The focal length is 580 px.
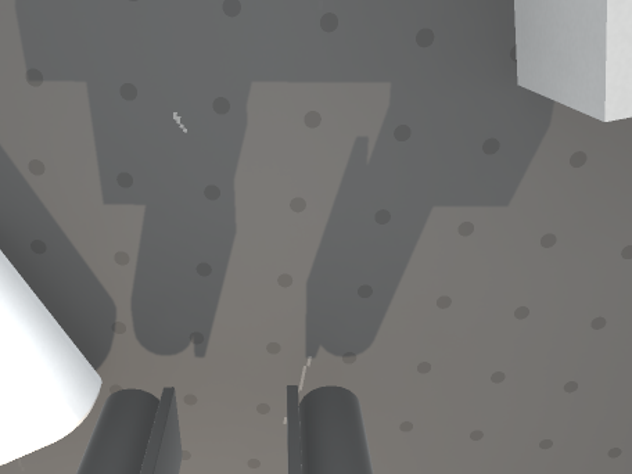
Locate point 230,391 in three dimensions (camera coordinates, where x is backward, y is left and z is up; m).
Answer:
(-0.125, 0.019, -0.034)

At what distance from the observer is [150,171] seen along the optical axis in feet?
0.342

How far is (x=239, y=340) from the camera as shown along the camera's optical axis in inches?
4.70

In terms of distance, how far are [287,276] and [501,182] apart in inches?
1.72

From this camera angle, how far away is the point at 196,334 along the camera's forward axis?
4.66 inches

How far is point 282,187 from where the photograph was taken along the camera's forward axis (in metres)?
0.107

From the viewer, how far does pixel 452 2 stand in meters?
0.095

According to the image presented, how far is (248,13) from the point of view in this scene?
9.4cm

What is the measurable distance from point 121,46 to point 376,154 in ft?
0.157

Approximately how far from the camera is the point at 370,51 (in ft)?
0.321

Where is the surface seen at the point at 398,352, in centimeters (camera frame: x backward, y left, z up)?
(-12.2, -1.7, -2.4)

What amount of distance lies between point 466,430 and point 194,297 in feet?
0.223

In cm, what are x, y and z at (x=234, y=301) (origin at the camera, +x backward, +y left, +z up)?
(-11.6, 1.6, -1.3)

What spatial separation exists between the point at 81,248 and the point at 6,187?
17 millimetres

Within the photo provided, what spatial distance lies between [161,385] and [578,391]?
90 mm

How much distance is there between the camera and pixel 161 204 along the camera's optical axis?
0.350 feet

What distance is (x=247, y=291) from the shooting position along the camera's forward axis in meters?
0.115

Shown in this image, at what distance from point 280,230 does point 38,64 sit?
0.169 feet
